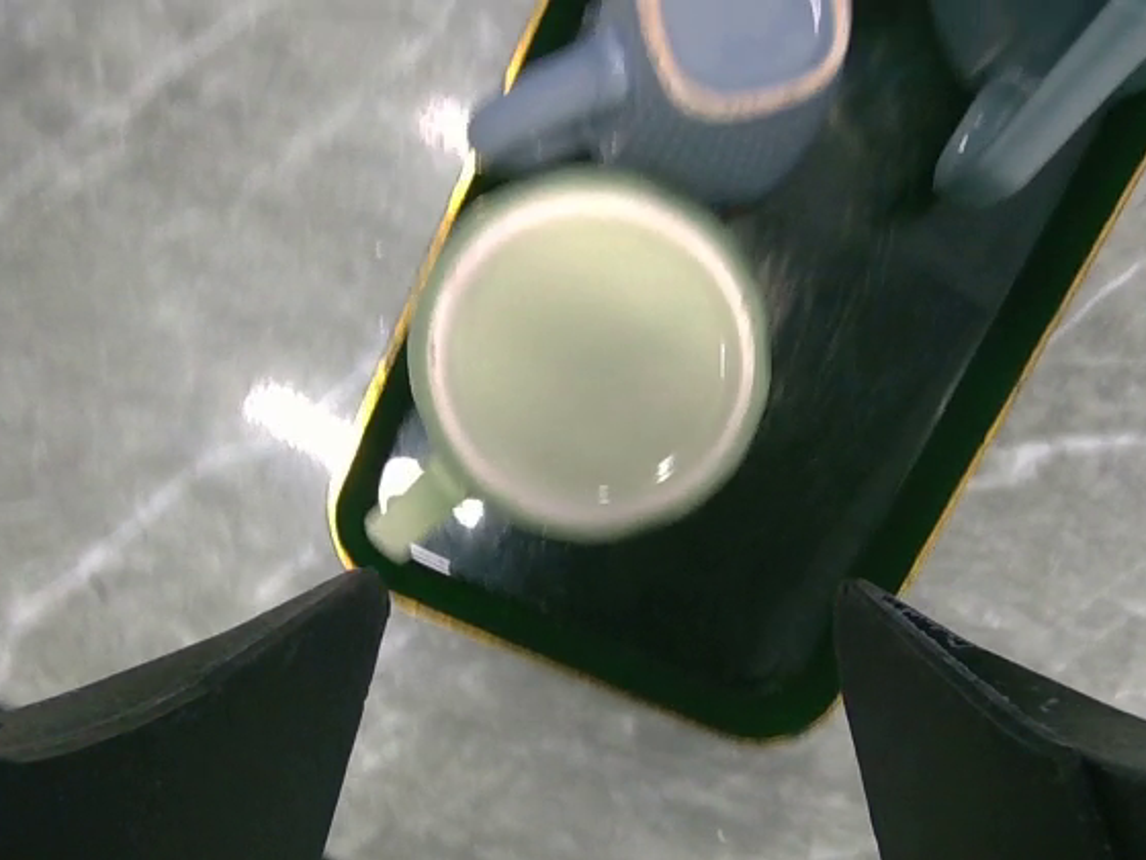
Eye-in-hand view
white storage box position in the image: not found
